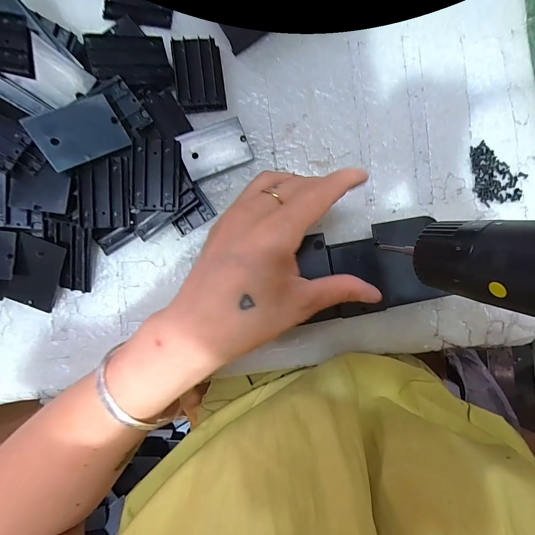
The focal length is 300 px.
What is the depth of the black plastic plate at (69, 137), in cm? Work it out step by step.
Edge pixels: (37, 147), (117, 115)
Physical size ≈ 6.2 cm
Size in pixels = √((117 - 37)² + (147 - 115)²) = 86 px
Depth = focal length × physical size / size in pixels = 300 × 6.2 / 86 = 21.6 cm
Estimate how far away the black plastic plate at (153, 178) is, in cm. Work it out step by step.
Edge pixels: (157, 138), (155, 211)
Physical size ≈ 5.7 cm
Size in pixels = √((157 - 155)² + (211 - 138)²) = 73 px
Depth = focal length × physical size / size in pixels = 300 × 5.7 / 73 = 23.4 cm
